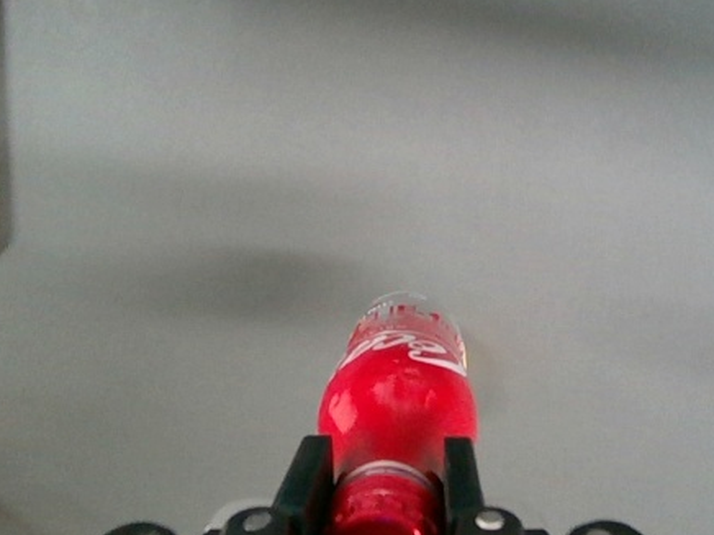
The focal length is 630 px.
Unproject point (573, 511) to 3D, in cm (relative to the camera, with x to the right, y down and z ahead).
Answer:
(20.7, 23.3, 58.6)

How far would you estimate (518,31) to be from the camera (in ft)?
1.547

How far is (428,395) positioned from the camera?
17.3 centimetres

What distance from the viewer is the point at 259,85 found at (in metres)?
0.499

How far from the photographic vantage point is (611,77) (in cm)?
47.5

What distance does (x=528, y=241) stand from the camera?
0.517 metres

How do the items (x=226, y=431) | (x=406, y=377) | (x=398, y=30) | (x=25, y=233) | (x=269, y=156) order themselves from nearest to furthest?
(x=406, y=377) → (x=398, y=30) → (x=269, y=156) → (x=25, y=233) → (x=226, y=431)

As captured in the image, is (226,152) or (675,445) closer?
(226,152)

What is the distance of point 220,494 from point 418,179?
0.349 metres

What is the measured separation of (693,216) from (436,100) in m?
0.235

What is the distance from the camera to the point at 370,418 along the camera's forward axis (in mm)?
165

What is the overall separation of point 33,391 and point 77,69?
0.286 meters

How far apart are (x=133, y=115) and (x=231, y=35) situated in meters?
0.101

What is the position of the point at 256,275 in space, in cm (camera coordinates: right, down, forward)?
(-8.3, 0.7, 54.3)

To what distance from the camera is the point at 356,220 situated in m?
0.523

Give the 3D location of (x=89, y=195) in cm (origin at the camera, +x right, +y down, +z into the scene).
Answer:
(-21.7, -5.9, 53.5)

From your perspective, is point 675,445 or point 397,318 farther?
point 675,445

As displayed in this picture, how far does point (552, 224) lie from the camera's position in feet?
1.677

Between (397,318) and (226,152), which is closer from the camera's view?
(397,318)

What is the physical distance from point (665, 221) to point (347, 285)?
0.892ft

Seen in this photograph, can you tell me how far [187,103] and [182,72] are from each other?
2.4cm

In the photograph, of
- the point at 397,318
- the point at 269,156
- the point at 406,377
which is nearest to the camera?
the point at 406,377

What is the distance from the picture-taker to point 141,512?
2.031 ft
